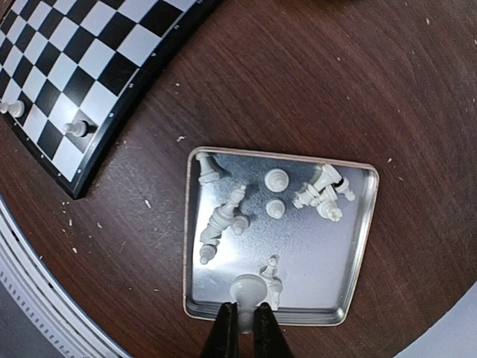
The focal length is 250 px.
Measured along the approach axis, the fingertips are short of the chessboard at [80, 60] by 159 mm.
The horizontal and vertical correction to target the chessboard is 160 mm to the left and 114 mm up.
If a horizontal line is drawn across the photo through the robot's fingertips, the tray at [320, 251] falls above it.
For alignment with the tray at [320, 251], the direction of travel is right.
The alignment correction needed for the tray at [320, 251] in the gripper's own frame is 72 mm to the right and 68 mm down.
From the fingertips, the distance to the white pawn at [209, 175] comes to 128 mm.
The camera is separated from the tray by 225 mm.
